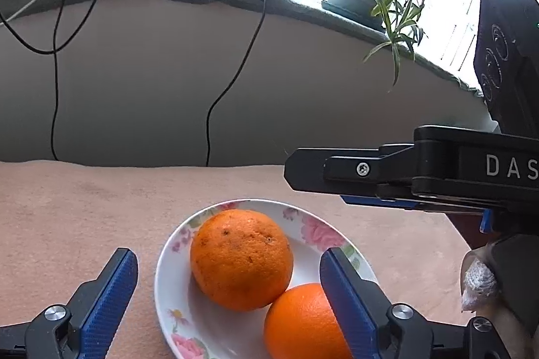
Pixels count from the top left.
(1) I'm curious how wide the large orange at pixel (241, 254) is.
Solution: 6.7 cm
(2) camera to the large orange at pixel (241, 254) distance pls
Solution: 17.6 cm
